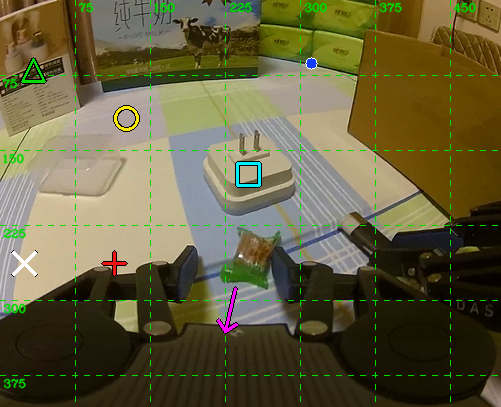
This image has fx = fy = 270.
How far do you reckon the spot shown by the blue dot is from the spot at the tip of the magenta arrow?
Approximately 56.0 cm
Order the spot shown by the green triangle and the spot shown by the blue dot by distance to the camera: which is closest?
The spot shown by the green triangle
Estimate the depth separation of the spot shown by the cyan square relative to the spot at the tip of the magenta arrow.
Approximately 12.6 cm
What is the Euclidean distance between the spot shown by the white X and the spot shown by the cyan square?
Approximately 18.6 cm
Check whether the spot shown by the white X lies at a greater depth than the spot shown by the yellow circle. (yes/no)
No
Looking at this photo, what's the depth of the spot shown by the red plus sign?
Approximately 15.8 cm
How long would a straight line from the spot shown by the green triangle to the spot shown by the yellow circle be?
Approximately 16.7 cm
